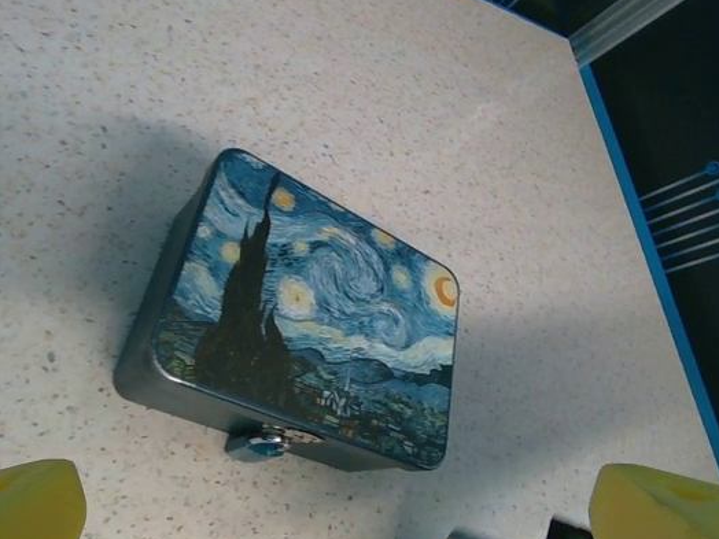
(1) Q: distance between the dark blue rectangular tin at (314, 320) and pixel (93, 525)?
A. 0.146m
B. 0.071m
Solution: A.
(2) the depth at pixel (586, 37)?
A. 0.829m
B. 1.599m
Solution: A.
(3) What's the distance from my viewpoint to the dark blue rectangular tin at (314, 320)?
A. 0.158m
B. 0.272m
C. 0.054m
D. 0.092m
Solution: B.
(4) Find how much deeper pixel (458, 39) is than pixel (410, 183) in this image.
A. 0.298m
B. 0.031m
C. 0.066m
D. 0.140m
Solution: D.
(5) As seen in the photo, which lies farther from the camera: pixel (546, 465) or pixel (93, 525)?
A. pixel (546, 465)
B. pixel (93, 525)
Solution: A.
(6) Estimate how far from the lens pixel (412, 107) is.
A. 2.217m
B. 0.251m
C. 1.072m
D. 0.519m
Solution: D.
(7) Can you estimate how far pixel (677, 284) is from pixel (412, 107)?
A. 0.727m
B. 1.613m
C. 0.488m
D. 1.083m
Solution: C.
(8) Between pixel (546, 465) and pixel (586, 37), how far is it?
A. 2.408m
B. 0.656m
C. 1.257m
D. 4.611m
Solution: B.
